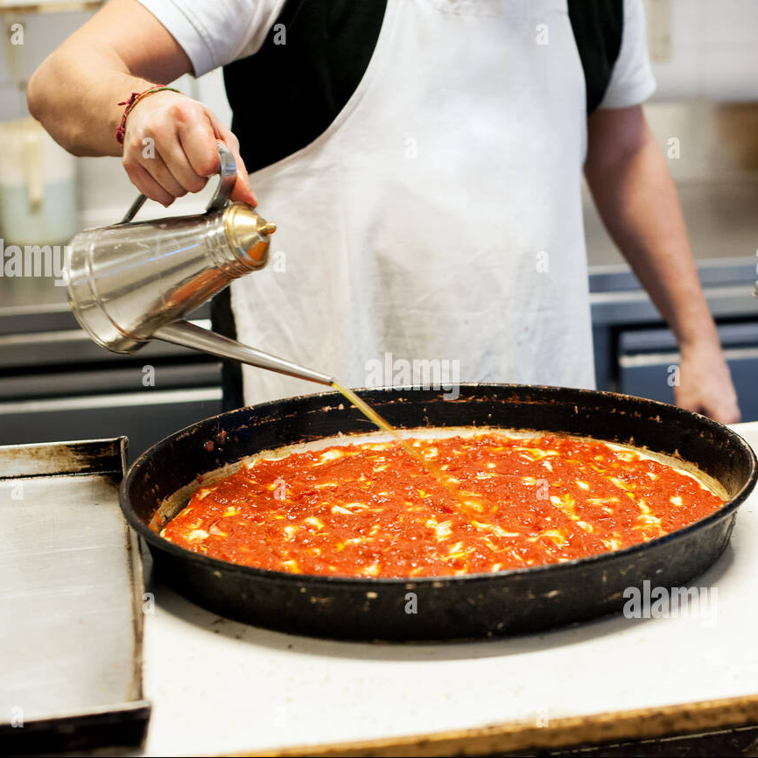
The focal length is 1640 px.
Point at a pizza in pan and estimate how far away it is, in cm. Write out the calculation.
Position in the image: (438, 505)
Endpoints: (161, 532), (720, 496)
Size in the image = sqrt((720 - 161)^2 + (532 - 496)^2) = 560 px
True size: about 47.0 cm
Distance = focal length * true size / size in the image = 1640 * 47.0 / 560 = 137.6 cm
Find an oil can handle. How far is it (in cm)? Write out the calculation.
Position in the image: (219, 193)
Endpoints: (120, 221), (237, 171)
Size in the image = sqrt((237 - 120)^2 + (221 - 171)^2) = 127 px
True size: about 9.8 cm
Distance = focal length * true size / size in the image = 1640 * 9.8 / 127 = 126.6 cm
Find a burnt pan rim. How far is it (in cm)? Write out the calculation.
Position in the image: (438, 579)
Endpoints: (120, 506), (757, 474)
Size in the image = sqrt((757 - 120)^2 + (506 - 474)^2) = 638 px
True size: about 46.9 cm
Distance = focal length * true size / size in the image = 1640 * 46.9 / 638 = 120.6 cm
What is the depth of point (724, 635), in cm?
117.3
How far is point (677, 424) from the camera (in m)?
1.466
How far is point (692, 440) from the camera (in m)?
1.450
